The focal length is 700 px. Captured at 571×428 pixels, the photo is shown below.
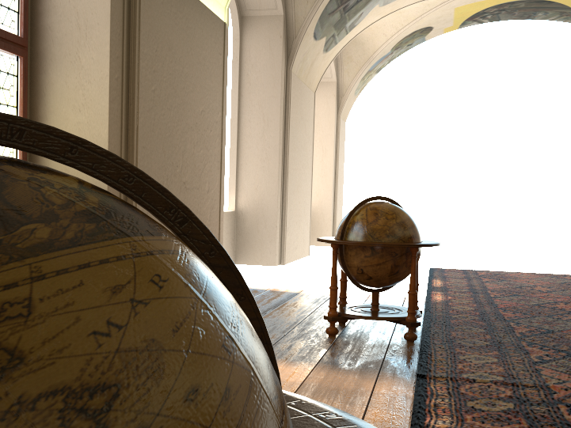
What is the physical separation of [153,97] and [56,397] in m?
7.67

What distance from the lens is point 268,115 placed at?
14.8 meters

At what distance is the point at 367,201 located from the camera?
7302mm

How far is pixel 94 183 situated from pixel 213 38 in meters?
3.71

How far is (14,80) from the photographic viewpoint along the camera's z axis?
7.00 meters

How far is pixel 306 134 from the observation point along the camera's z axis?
56.8 feet

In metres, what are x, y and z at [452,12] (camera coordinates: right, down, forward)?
(4.97, -6.00, 21.36)

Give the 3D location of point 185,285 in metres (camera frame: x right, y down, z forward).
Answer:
(-0.11, 0.08, 0.75)

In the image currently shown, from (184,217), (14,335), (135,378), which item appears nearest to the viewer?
(14,335)

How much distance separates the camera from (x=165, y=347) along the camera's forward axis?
25.6 inches

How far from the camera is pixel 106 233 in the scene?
0.72 metres

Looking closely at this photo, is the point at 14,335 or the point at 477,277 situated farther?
the point at 477,277

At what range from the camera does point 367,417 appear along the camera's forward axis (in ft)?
14.4

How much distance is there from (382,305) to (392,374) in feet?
7.25

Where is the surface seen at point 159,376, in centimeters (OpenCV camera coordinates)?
(-11, 15, 63)

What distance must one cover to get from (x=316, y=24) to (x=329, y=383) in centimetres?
1142

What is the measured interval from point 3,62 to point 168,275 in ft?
22.3

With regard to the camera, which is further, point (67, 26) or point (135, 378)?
point (67, 26)

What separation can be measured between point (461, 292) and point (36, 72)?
7075 mm

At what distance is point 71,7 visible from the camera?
717cm

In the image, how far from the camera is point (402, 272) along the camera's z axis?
7112mm

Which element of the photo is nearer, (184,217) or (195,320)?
(195,320)

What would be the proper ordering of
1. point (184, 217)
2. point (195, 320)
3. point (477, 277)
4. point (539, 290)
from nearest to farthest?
1. point (195, 320)
2. point (184, 217)
3. point (539, 290)
4. point (477, 277)
